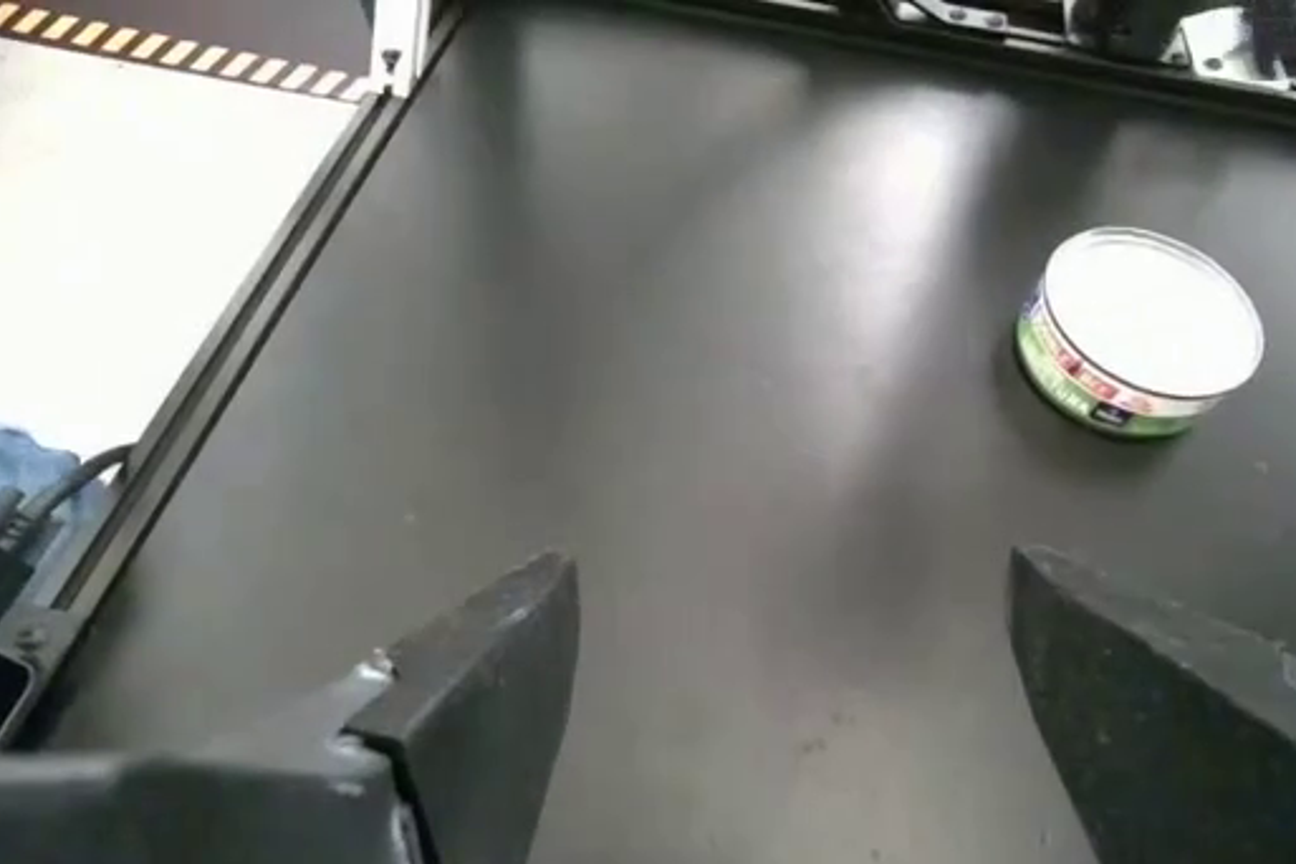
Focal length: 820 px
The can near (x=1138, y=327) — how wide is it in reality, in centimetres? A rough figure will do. roughly 8 centimetres
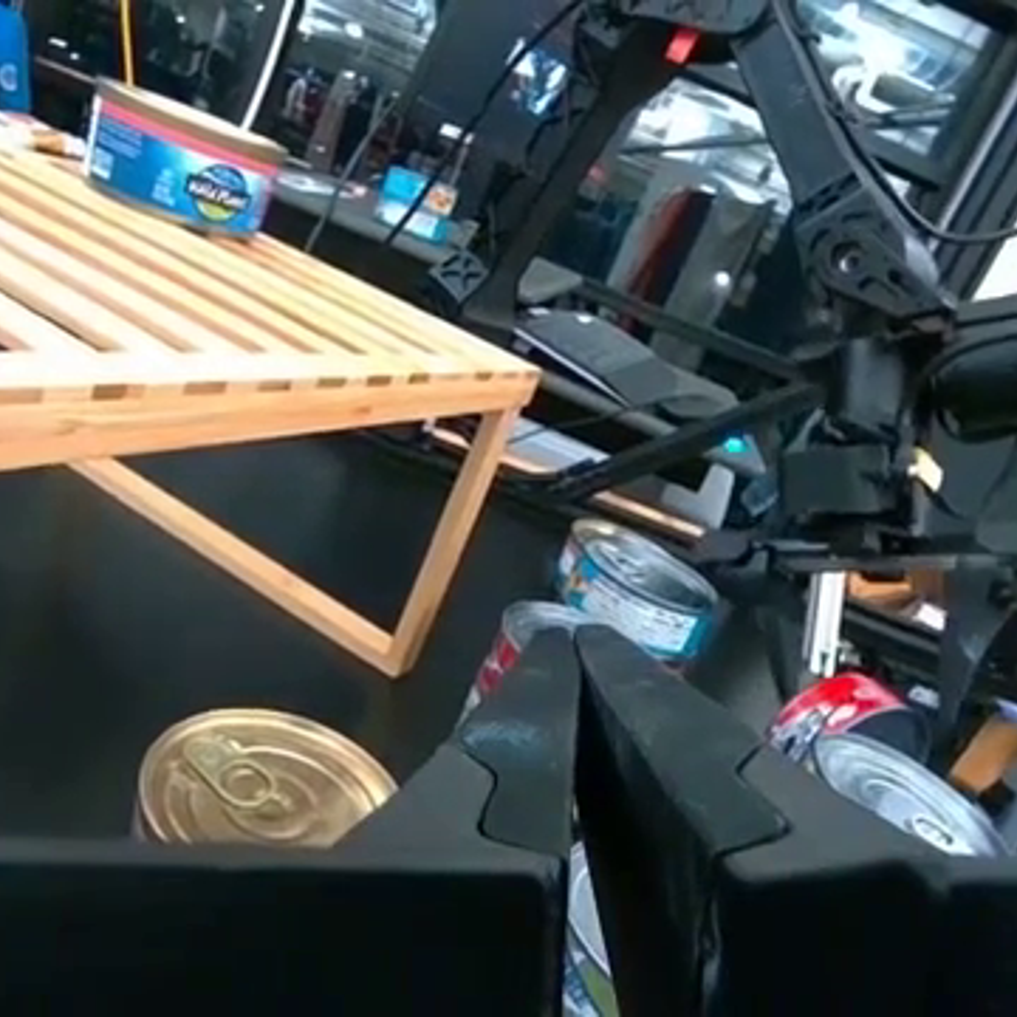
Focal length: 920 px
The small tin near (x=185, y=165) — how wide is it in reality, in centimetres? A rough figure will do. roughly 4 centimetres
